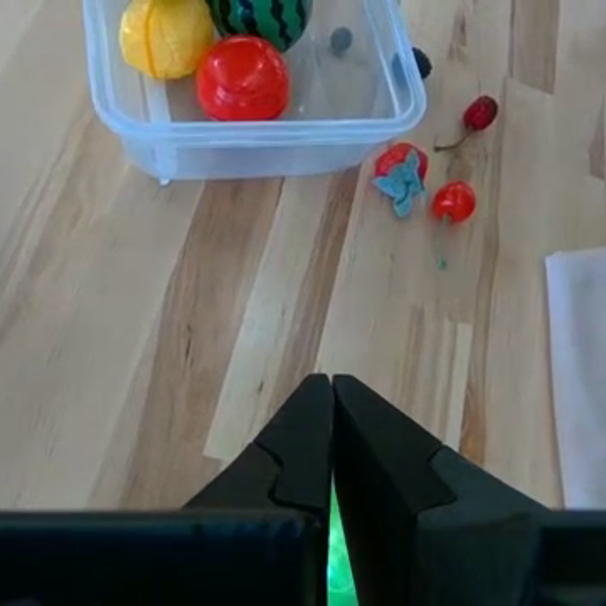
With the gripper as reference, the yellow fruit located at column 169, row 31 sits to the left.
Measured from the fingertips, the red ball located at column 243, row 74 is twenty-four centimetres away.
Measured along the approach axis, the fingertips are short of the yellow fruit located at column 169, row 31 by twenty-four centimetres.
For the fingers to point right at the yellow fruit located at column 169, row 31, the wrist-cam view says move up.
